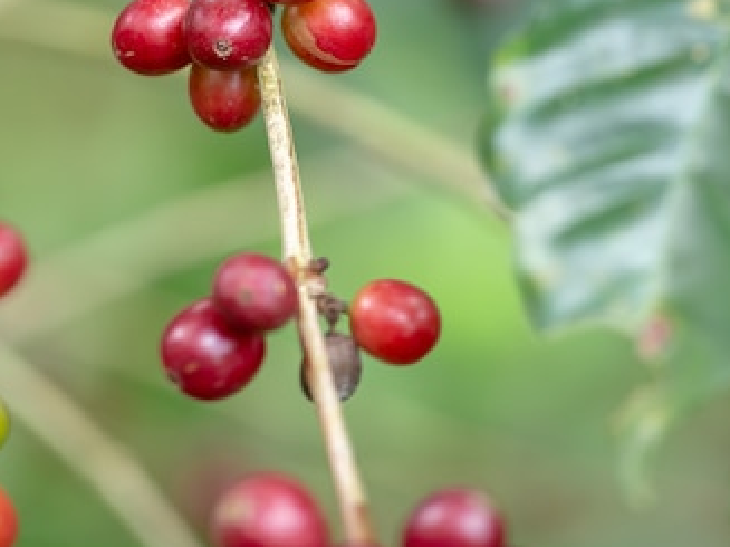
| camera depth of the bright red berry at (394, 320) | 0.37 m |
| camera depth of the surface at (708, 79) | 0.41 m |
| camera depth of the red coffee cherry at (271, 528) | 0.34 m |
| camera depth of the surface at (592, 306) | 0.40 m |
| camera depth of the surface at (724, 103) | 0.41 m |
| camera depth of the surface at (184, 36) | 0.39 m |
